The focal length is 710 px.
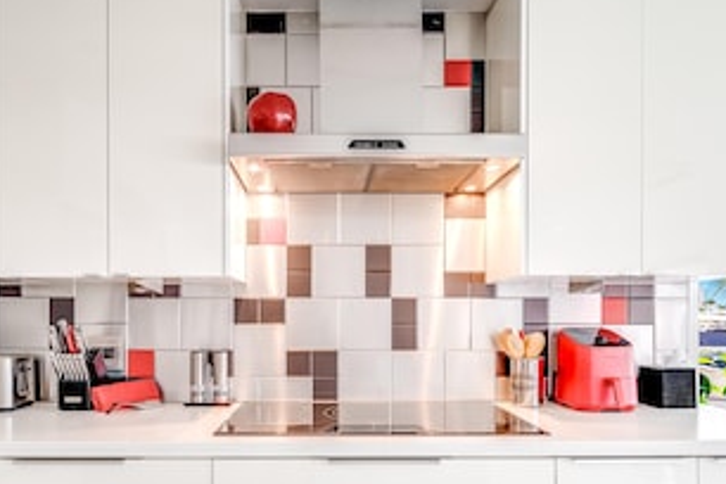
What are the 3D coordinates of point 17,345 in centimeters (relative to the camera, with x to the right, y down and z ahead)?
(-123, 37, 246)

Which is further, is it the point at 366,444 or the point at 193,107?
the point at 193,107

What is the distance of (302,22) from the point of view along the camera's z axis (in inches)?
104

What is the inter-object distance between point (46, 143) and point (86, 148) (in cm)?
12

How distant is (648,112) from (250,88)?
4.39 feet

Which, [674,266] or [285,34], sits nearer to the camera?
[674,266]

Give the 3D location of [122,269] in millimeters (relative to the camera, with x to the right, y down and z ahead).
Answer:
(-738, 89, 2143)

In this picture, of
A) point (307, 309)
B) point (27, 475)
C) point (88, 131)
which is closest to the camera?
point (27, 475)

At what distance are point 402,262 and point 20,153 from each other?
130cm

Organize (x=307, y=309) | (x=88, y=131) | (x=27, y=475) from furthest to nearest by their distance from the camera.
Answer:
(x=307, y=309) → (x=88, y=131) → (x=27, y=475)

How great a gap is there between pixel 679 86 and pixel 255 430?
5.36 ft

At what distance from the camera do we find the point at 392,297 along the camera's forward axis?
2.57m

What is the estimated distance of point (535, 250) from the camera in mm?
2191

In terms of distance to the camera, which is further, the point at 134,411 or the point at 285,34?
the point at 285,34

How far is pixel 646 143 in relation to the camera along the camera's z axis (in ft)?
7.36

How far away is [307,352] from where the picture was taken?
8.29 feet

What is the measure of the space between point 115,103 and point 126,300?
2.34 ft

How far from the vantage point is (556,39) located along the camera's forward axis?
7.39 ft

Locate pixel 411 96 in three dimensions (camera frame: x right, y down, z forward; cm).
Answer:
(15, -44, 226)

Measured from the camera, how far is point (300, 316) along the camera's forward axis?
8.34 ft

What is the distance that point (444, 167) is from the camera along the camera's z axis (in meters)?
2.20

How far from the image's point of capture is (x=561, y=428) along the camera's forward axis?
77.2 inches

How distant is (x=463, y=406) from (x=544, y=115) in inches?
38.5
